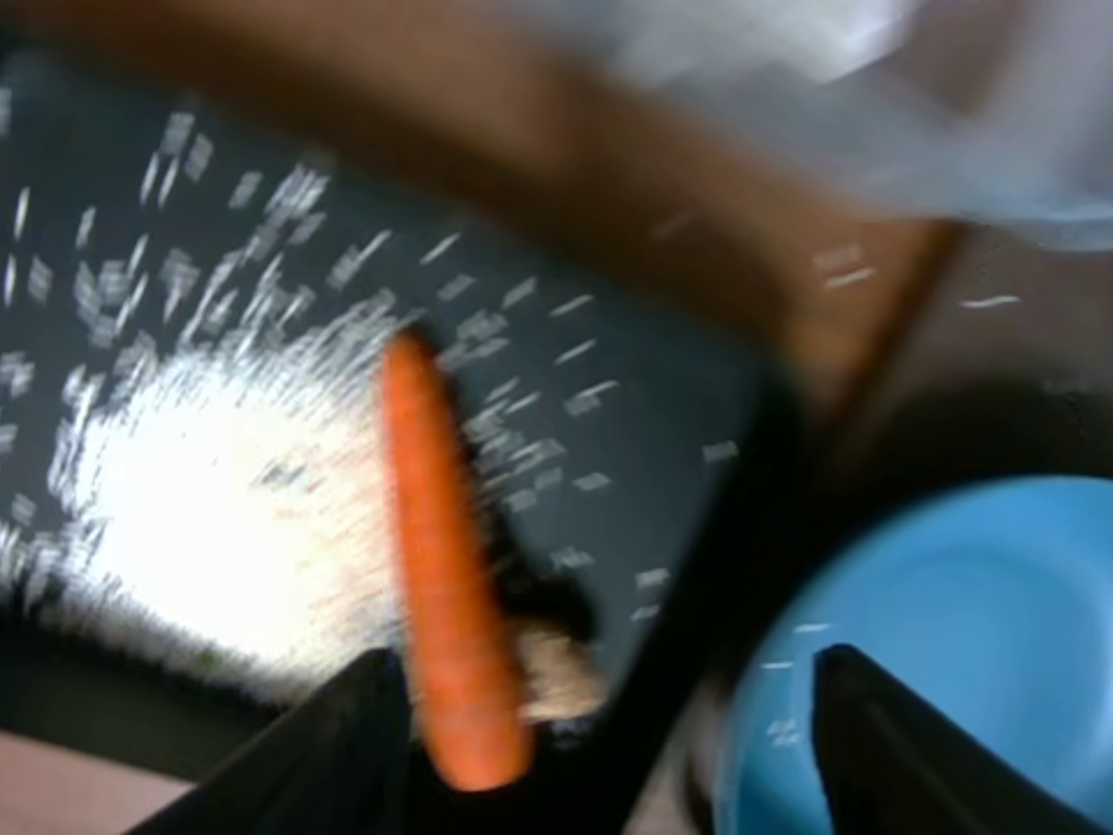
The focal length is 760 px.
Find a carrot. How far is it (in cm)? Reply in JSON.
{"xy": [462, 664], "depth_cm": 22.3}
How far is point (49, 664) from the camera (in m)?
0.24
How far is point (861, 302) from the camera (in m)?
0.26
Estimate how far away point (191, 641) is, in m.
0.25
